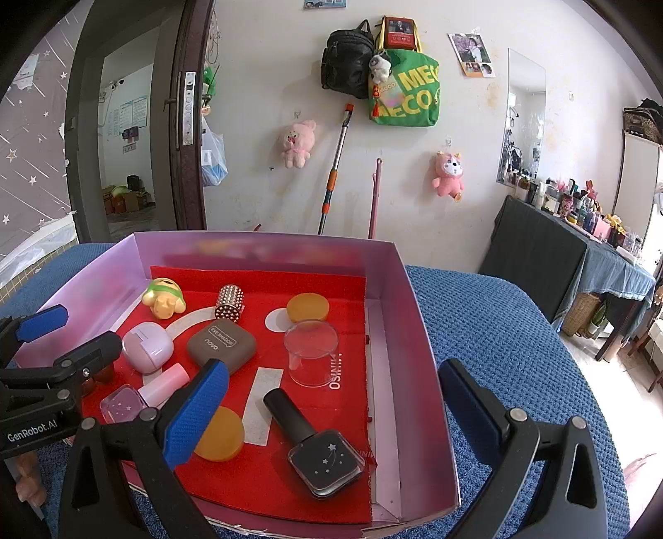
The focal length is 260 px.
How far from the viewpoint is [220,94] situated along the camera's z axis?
967 mm

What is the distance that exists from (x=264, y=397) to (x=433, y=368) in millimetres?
105

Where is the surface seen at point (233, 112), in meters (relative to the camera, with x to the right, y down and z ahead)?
(-0.518, -0.916, 1.029)

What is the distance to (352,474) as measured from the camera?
0.106 meters

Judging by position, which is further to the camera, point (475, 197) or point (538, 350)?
point (475, 197)

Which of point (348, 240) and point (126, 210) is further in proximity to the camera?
point (126, 210)

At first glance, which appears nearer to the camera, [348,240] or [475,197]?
[348,240]

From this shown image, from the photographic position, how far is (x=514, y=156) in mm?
1008

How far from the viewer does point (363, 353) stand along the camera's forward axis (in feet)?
0.660

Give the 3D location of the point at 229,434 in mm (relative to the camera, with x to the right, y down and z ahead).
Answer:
(-60, 86, 123)

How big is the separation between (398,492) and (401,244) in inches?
52.91

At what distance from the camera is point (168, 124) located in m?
0.970

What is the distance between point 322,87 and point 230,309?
1.210 m

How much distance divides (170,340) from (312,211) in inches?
47.36

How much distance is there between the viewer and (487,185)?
1.125 metres

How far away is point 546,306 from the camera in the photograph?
31.47 inches

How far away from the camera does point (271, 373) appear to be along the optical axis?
0.603ft
